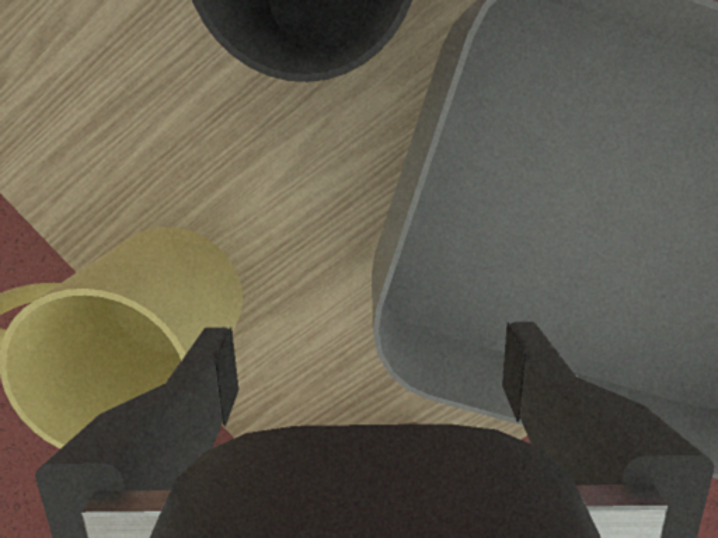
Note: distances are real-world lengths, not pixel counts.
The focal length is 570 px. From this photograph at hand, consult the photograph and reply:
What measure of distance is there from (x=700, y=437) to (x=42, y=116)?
421 millimetres

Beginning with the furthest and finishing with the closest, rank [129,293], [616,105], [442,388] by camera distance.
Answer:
[616,105]
[442,388]
[129,293]

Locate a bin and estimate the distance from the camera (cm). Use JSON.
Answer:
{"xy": [563, 208], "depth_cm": 33.8}

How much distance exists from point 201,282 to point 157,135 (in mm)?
95

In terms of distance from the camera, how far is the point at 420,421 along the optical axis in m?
0.387

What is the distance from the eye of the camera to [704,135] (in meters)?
0.324

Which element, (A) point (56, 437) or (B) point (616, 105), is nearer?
(A) point (56, 437)

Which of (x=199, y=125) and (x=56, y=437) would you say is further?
(x=199, y=125)

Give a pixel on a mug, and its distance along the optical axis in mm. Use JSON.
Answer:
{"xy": [107, 338], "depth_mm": 346}

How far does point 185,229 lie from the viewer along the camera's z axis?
13.69 inches

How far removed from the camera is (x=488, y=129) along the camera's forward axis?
1.063 ft

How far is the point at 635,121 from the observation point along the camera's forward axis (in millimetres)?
322

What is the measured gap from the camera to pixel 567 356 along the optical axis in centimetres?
36.8

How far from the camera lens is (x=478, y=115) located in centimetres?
32.2

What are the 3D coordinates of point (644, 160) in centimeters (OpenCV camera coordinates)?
(16.3, -6.2, 32.8)

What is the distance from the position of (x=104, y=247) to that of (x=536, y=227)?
26.2 centimetres

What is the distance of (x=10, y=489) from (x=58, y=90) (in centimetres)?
28.5

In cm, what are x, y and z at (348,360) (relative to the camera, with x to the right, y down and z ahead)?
(-0.7, 6.0, 37.4)

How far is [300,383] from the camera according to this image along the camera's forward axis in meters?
0.380
